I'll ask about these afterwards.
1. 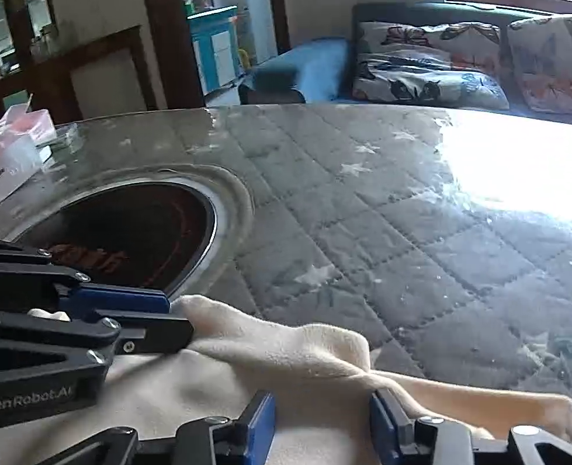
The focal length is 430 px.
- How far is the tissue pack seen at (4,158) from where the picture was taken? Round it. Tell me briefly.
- I'd estimate 47 cm.
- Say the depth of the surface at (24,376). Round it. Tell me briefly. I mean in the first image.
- I'd say 11 cm.
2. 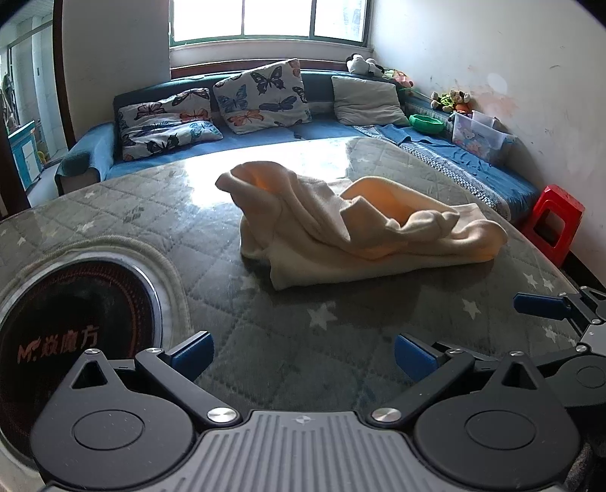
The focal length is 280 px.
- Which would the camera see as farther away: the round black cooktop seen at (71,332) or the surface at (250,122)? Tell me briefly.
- Looks like the surface at (250,122).
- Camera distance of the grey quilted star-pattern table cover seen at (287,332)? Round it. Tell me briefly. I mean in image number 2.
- Approximately 22 cm.
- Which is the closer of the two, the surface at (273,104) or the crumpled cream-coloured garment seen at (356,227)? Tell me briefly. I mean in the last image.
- The crumpled cream-coloured garment seen at (356,227).
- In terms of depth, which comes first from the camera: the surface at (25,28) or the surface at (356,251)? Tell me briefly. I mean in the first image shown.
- That would be the surface at (356,251).
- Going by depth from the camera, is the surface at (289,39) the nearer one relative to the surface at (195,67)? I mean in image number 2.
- No.
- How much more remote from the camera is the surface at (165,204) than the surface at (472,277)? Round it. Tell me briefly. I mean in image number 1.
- Around 14 cm, I think.
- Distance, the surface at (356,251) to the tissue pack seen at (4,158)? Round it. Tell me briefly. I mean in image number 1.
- Somewhere around 47 cm.
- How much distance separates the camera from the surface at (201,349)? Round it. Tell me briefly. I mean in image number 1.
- I'd say 19 cm.
